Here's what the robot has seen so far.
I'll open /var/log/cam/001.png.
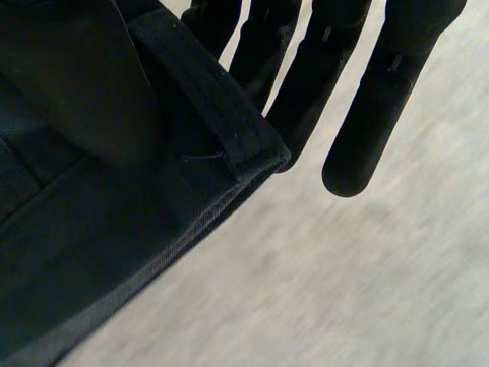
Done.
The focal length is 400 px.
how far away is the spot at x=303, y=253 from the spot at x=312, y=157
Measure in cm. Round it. around 16 cm
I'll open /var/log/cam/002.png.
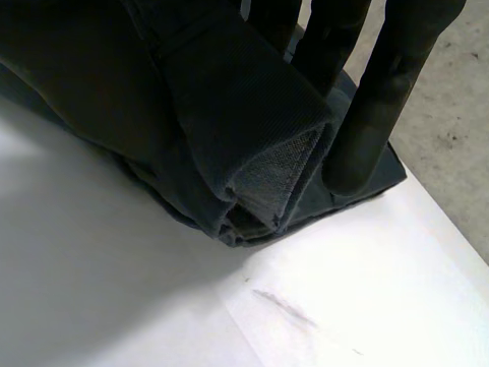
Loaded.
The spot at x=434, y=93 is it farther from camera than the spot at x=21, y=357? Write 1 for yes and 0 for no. 1
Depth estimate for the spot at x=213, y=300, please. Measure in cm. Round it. around 17 cm
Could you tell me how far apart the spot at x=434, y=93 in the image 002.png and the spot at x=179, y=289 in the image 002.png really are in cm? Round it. around 58 cm
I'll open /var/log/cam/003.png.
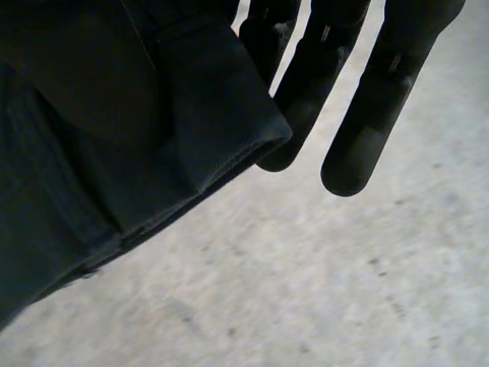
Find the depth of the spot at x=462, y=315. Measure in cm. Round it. around 67 cm
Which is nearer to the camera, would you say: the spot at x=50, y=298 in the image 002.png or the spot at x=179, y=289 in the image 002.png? the spot at x=50, y=298 in the image 002.png
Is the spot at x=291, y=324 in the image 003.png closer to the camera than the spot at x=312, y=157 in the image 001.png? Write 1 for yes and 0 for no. 1
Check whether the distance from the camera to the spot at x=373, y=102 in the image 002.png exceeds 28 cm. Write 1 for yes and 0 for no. 0
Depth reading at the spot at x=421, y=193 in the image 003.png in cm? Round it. around 74 cm
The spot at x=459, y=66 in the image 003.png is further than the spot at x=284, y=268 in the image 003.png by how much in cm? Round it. around 30 cm
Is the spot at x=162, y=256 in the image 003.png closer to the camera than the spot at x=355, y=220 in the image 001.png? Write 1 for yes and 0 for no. 1
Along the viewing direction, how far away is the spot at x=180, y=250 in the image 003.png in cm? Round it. around 57 cm
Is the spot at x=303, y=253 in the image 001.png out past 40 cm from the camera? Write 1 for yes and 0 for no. 1
